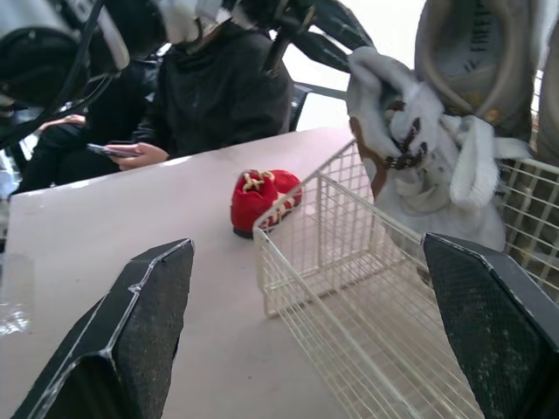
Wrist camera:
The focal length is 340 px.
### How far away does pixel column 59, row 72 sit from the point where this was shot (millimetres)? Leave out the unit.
240

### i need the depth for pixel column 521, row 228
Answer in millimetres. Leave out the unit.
222

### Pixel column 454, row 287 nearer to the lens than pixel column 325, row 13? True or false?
True

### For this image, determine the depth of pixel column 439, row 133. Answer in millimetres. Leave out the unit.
218

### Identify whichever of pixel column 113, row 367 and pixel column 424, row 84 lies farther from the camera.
pixel column 424, row 84

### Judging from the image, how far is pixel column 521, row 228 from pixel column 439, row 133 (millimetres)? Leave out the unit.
82

